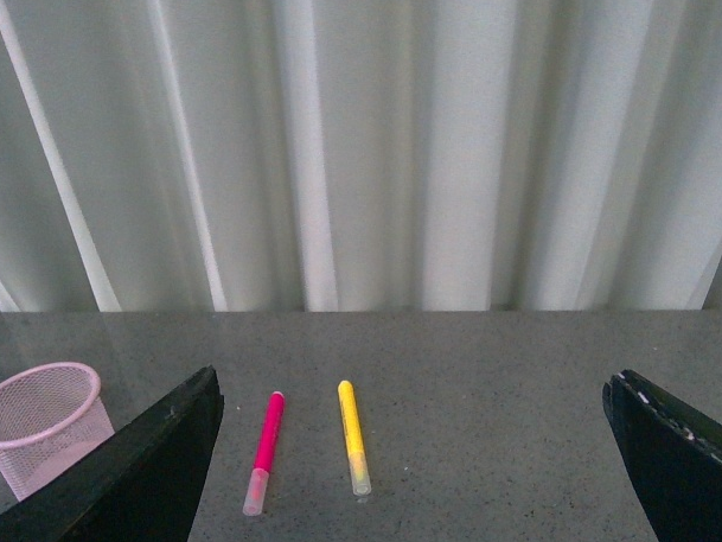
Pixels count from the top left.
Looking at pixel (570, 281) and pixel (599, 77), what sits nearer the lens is pixel (599, 77).
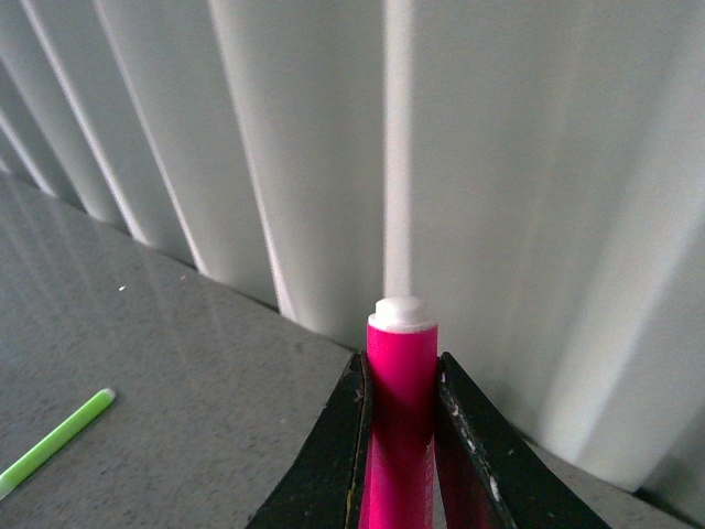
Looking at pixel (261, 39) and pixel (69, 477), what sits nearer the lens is pixel (261, 39).
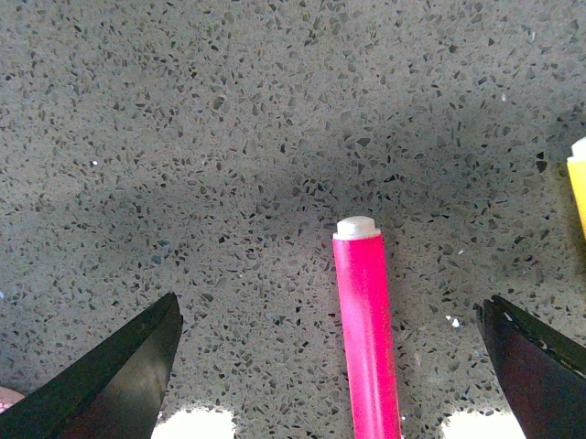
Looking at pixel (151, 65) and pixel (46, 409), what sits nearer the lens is pixel (46, 409).
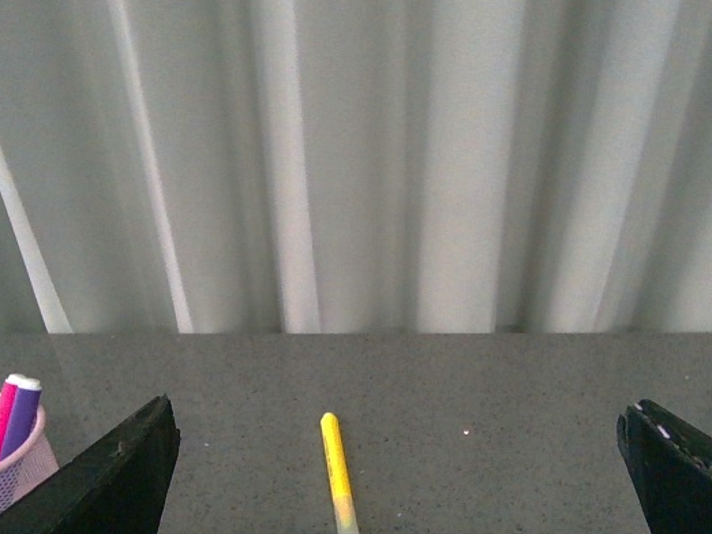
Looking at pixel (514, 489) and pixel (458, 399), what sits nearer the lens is pixel (514, 489).
